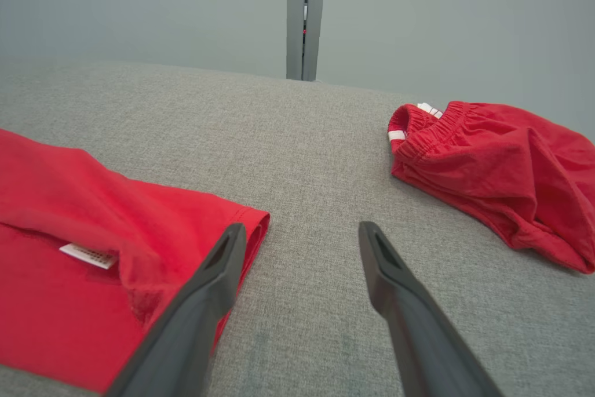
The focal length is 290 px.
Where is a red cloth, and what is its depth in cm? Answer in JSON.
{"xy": [45, 313], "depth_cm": 14.5}
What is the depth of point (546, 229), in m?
0.19
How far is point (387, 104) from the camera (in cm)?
33.4
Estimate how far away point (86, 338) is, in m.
0.14
